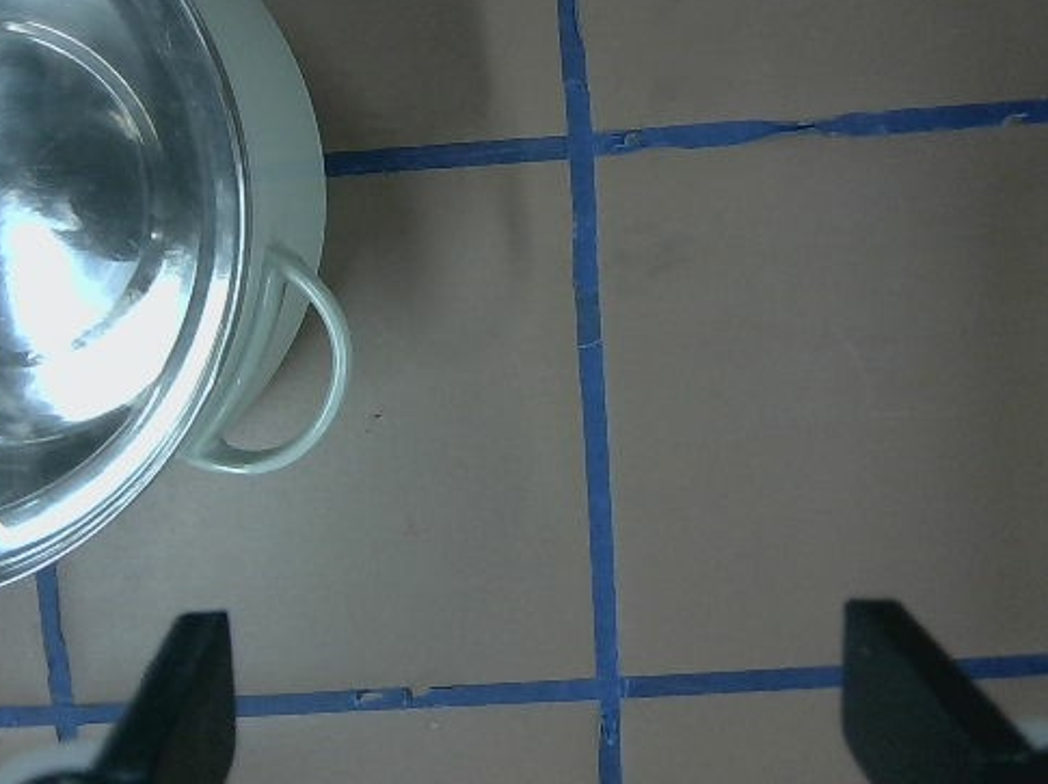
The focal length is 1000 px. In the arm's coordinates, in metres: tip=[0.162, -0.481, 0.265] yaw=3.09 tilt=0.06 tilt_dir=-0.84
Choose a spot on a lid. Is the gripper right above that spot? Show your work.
Lid: pixel (1, 180)
Where the gripper would land: (514, 374)
Gap right in the image ≈ -0.192 m
Gap up in the image ≈ 0.082 m
Image right, in the arm's axes = (cos(yaw), sin(yaw)) = (cos(3.09), sin(3.09)) = (-0.999, 0.052)
Image up, in the arm's axes = (-sin(yaw), cos(yaw)) = (-0.052, -0.999)
Move = gap right * image right + gap up * image up = -0.192 * (-0.999, 0.052) + 0.082 * (-0.052, -0.999) = (0.188, -0.092) m
Goal = tip + move = (0.162, -0.481) + (0.188, -0.092) = (0.350, -0.573) m
Distance to move = sqrt(0.188^2 + (-0.092)^2) = 0.209 m
Lined up (within 0.02 m)? 0.209 >= 0.02, so no
